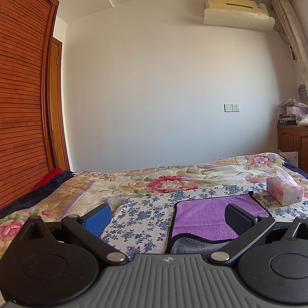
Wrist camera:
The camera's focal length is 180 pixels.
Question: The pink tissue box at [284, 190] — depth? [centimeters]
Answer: About 43.2 centimeters.

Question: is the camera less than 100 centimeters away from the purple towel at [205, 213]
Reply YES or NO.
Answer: YES.

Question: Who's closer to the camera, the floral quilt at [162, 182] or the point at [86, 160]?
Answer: The floral quilt at [162, 182].

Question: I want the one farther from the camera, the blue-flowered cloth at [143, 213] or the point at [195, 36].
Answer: The point at [195, 36].

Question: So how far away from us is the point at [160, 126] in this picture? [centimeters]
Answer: About 183.4 centimeters.

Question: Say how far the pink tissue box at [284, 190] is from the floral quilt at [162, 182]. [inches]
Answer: About 24.0 inches.

